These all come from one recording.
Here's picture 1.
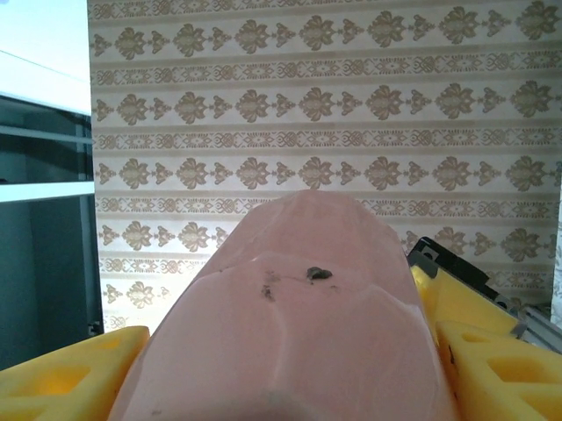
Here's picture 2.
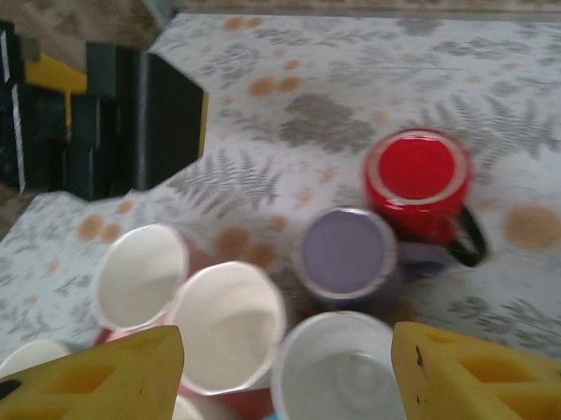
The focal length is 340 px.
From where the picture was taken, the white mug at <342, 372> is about 28 cm away.
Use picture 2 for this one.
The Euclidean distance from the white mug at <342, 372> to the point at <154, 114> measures 24 cm.
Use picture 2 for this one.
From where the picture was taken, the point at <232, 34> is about 57 cm away.
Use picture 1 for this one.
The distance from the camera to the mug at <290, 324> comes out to 6 cm.
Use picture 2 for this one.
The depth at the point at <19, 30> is 51 cm.
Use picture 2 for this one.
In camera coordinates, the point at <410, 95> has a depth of 41 cm.
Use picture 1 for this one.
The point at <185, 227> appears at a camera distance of 77 cm.
